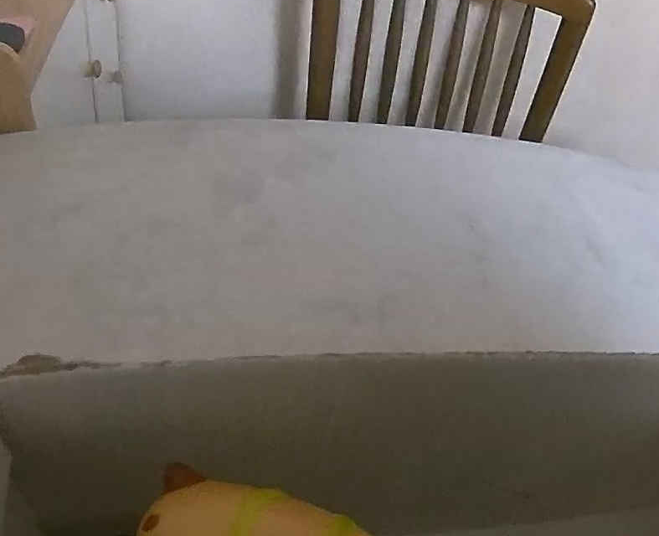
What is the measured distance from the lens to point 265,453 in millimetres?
171

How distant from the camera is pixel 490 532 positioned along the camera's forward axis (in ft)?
0.76

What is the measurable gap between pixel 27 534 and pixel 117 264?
181 millimetres

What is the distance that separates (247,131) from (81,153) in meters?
0.11

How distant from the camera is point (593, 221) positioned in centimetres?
40.8

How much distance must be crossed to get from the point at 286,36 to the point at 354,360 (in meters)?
0.98

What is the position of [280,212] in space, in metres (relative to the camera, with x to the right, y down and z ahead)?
(-0.028, -0.033, 0.363)

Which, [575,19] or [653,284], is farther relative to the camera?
[575,19]

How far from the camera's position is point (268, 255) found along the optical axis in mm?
336

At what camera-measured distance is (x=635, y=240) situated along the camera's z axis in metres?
0.40

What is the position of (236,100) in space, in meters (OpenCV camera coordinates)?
(-0.162, -0.311, 1.108)

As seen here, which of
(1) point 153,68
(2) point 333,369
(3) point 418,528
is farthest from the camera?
(1) point 153,68

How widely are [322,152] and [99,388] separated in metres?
0.30

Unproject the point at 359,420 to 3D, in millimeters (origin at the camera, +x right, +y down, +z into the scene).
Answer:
(9, 42, 169)

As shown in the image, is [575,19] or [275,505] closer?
[275,505]

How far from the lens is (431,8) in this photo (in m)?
0.94

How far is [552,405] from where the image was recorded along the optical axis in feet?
0.58

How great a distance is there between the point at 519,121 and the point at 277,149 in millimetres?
802

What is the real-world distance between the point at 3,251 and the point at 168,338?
118 millimetres

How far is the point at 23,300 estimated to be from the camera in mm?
292

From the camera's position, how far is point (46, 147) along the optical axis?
0.39m

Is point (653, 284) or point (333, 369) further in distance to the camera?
point (653, 284)

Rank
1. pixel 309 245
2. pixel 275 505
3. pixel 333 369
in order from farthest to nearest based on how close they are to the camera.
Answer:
pixel 309 245, pixel 333 369, pixel 275 505
